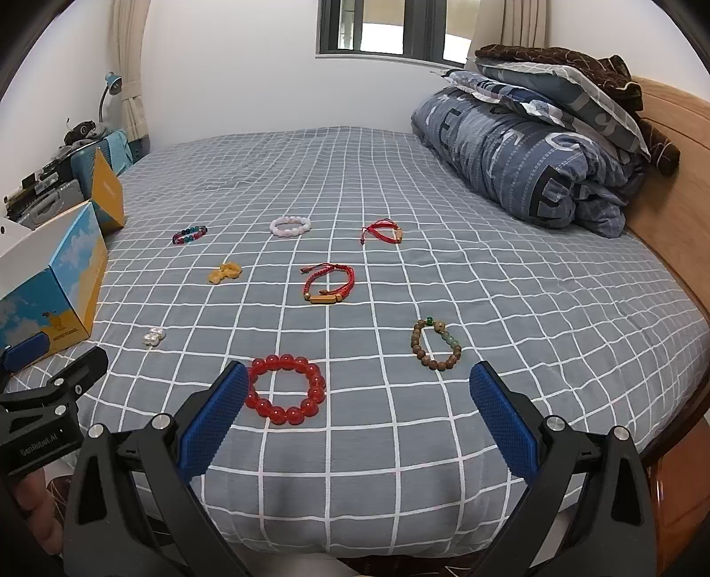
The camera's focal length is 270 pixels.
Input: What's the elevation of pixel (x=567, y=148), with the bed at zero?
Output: about 21.1cm
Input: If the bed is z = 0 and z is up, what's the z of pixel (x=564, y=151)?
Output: about 20.2cm
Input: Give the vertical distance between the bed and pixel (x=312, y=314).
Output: about 0.0cm
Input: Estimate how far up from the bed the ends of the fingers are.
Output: about 9.2cm
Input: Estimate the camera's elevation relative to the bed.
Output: about 20.0cm
